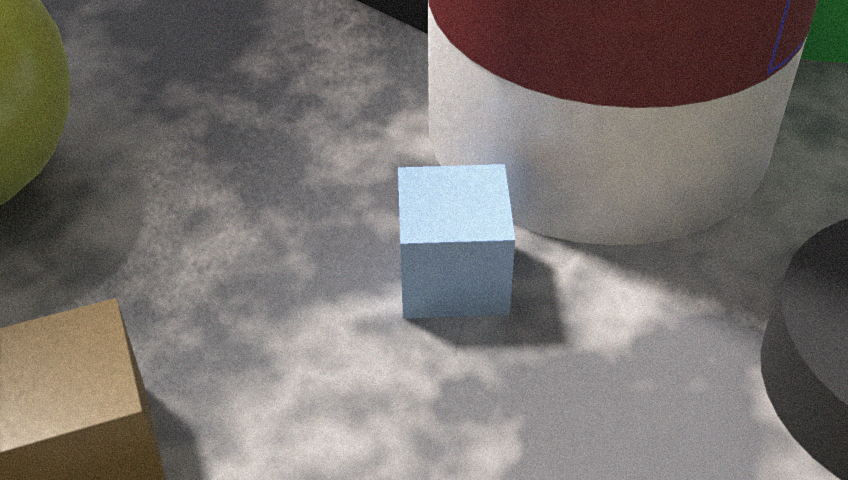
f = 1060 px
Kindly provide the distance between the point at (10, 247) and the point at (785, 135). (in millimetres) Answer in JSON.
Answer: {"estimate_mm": 193}
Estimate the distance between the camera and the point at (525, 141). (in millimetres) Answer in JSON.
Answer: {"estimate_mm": 231}
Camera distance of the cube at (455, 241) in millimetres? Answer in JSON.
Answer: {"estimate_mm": 213}
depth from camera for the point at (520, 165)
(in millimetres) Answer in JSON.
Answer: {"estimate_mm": 236}
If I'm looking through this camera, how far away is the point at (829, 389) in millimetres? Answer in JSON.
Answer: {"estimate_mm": 192}
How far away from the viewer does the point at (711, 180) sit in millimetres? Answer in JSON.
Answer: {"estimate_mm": 237}
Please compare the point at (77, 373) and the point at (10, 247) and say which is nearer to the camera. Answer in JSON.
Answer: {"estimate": "point at (77, 373)"}
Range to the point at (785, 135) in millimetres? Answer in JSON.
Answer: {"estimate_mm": 272}
